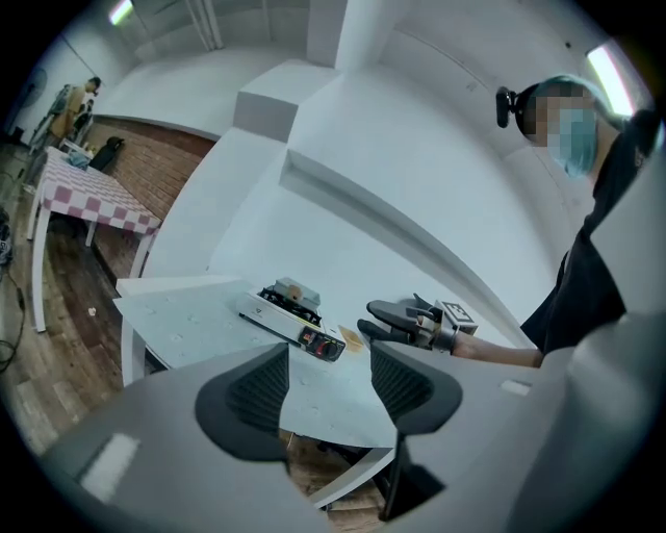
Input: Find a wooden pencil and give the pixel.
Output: I can't find the wooden pencil in this picture.
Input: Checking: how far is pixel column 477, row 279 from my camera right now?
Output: 0.91 m
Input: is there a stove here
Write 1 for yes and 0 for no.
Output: 1
